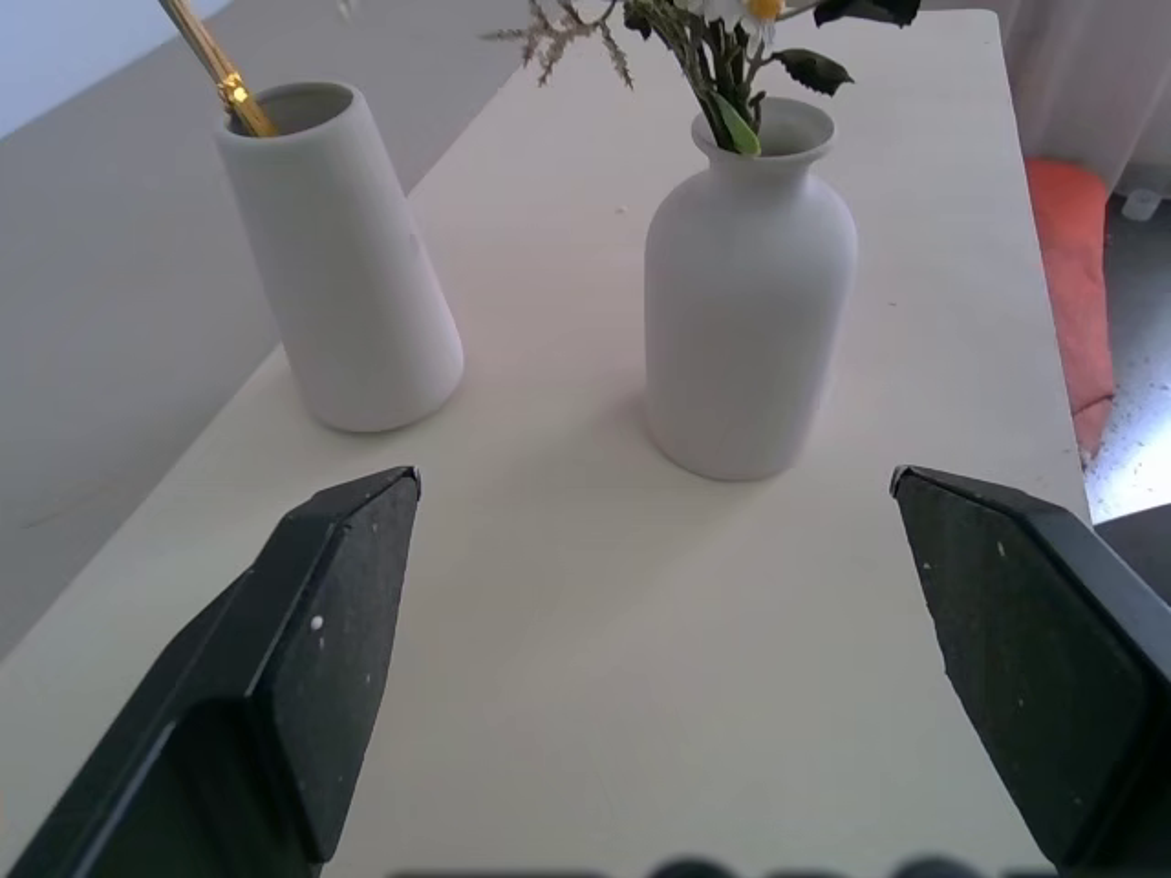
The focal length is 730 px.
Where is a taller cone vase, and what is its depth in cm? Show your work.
Position in the image: (343, 255)
Edges: (283, 87), (400, 425)
Size in pixels = √((400 - 283)² + (425 - 87)²) = 358 px
True size ≈ 14.7 cm
Depth = focal length · true size / size in pixels = 730 · 14.7 / 358 = 30.0 cm
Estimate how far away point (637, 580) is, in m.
0.280
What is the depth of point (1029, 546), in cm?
7.2
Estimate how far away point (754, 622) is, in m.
0.265
